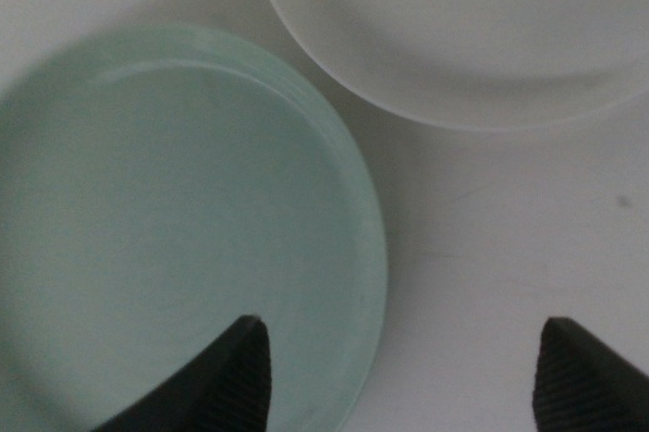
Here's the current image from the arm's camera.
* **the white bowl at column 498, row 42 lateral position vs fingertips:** Right: 39 mm
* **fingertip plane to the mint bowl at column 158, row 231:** 116 mm
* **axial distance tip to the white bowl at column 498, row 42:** 117 mm
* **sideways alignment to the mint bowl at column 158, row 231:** Left: 95 mm
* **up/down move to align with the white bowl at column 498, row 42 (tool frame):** Up: 54 mm
